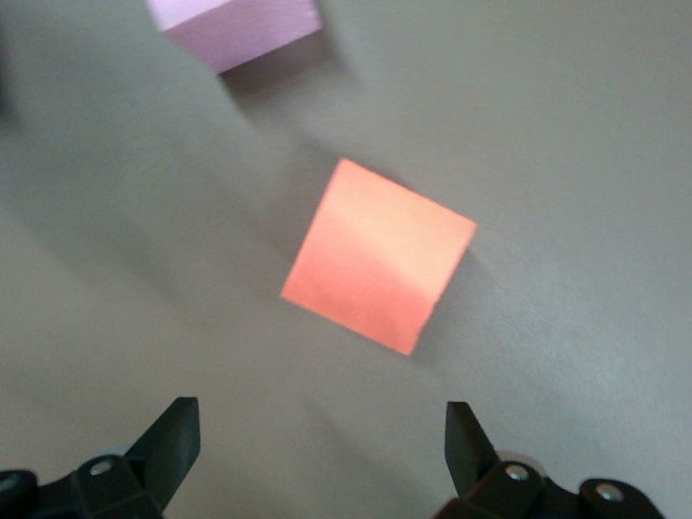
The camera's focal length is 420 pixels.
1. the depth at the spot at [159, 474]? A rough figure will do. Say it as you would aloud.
twelve centimetres
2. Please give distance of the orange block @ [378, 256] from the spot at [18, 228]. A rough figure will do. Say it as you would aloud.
twenty-one centimetres
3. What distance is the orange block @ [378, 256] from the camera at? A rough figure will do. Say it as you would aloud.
seventeen centimetres
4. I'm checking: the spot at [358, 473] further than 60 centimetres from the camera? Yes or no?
no
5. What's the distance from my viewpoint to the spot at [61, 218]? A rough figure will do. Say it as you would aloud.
twenty-four centimetres
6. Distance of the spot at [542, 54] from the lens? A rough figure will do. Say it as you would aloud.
twenty-one centimetres
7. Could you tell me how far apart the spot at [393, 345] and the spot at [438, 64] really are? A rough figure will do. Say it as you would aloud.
fourteen centimetres
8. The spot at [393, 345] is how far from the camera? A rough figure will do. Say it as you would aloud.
eighteen centimetres
